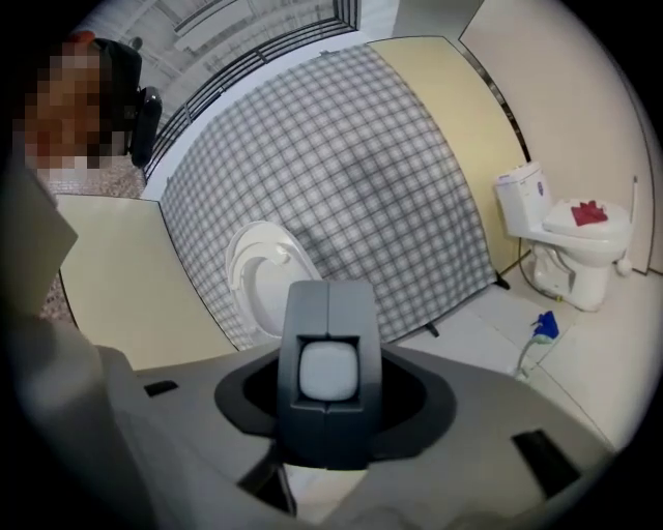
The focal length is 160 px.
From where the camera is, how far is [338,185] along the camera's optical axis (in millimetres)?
664

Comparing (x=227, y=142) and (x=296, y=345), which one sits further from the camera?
(x=227, y=142)

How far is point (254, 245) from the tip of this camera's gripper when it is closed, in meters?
0.512

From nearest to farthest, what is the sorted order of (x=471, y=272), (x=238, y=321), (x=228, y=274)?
(x=228, y=274)
(x=471, y=272)
(x=238, y=321)

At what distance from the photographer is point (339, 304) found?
83mm

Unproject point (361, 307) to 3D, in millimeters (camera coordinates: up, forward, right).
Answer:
(-25, 82, 15)

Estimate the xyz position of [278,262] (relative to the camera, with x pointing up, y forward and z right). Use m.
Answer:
(0.001, 0.505, -0.184)

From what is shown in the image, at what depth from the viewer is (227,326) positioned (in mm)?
1023

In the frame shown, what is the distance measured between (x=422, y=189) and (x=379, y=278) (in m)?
0.481

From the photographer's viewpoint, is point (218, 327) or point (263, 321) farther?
point (218, 327)

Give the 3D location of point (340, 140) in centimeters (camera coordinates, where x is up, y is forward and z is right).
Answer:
(56.4, 61.2, 3.3)

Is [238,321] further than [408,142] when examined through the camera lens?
Yes

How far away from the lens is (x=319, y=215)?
0.702 m

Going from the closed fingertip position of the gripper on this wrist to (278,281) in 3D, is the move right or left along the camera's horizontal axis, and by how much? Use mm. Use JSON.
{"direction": "left", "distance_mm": 205}

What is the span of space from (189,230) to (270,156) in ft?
2.493

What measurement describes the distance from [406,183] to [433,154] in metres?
0.223

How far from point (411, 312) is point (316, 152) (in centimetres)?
95.3

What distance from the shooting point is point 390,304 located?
793mm

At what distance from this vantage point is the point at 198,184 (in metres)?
0.720

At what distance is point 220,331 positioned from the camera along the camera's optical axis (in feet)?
3.364

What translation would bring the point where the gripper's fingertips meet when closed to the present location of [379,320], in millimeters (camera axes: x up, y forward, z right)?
(-268, 713, 265)

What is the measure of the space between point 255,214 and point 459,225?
104.8 centimetres

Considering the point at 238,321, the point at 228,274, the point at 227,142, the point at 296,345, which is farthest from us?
the point at 238,321

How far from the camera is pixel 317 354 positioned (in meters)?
0.067

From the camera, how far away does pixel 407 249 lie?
71.8 cm

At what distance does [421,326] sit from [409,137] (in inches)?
40.31

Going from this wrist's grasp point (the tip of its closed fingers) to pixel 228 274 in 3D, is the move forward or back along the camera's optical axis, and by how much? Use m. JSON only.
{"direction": "forward", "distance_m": 0.444}
